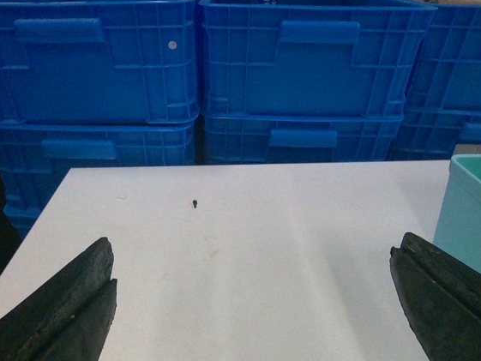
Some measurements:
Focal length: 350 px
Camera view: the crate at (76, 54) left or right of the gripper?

left

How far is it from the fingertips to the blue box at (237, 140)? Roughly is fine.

~45 cm

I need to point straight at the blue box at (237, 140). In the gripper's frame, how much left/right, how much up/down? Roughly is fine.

1 cm right / 17 cm down

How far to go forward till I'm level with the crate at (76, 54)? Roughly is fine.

~37 cm

